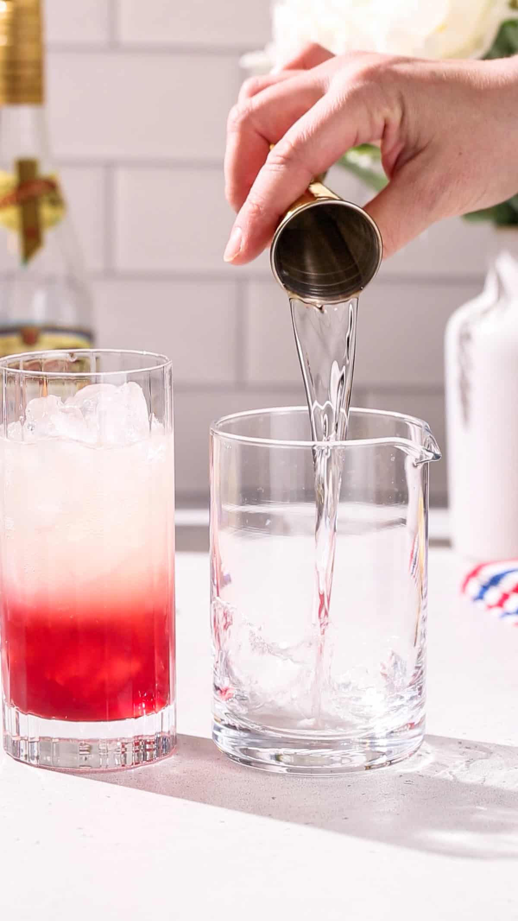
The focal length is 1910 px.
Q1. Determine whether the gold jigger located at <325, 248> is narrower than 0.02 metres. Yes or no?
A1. no

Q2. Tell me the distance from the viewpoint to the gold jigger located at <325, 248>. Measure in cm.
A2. Its depth is about 78.0 centimetres.

